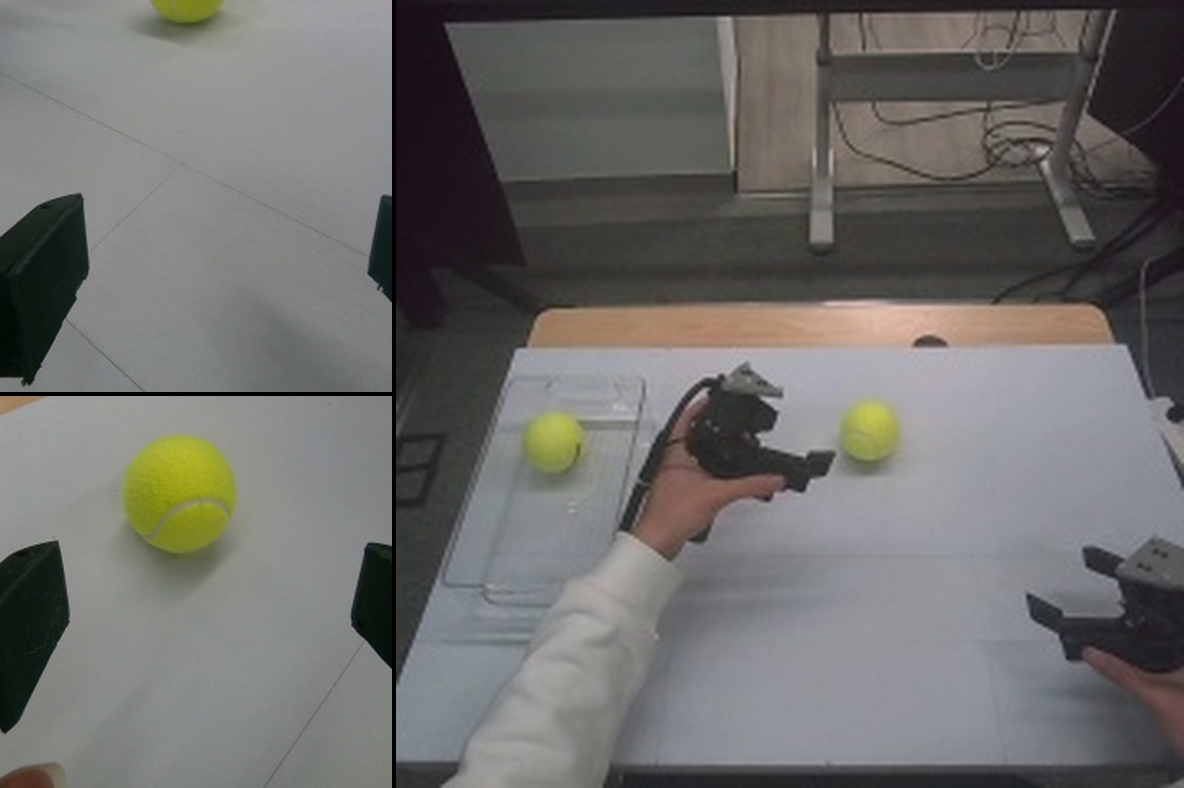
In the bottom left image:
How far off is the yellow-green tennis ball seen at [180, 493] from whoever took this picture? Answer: Close to 7.1 in.
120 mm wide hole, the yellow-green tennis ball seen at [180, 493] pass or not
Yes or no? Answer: Yes.
